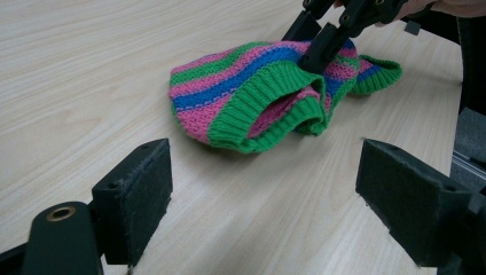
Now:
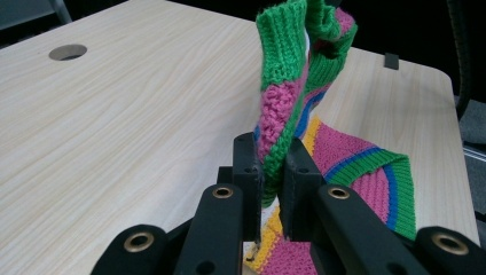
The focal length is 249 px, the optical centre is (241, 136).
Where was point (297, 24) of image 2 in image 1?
moved
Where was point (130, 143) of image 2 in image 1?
[152, 30]
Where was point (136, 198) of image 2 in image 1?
[150, 67]
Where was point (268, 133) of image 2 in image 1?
moved
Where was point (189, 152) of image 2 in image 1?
[204, 48]
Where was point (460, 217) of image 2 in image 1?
[439, 144]
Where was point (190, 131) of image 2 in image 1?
[208, 34]
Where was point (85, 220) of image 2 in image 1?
[103, 70]
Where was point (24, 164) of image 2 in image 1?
[56, 23]
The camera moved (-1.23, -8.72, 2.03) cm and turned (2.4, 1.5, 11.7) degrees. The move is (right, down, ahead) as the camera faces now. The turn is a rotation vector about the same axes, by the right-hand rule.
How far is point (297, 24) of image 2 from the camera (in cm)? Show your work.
Match in image 1: it moved, so can't triangulate
Depth by eye ≈ 9.0 cm
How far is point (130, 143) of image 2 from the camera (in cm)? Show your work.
Match in image 1: (152, 30)
Lens distortion: small
Without the rotation = (152, 30) rotated by (-2.4, -1.5, -11.7) degrees = (127, 62)
Disparity in y = 62 - 143 = -81 px
Pixels from centre = 62 - 136 = -74 px
Depth = (focal length · move down - pixels from centre · move ahead) / disparity = (249 · (-8.72) - (-74) · 2.03) / (-81) = (-2171.28 - (-150.22)) / (-81) = -2021.06 / (-81) = 25.0 cm
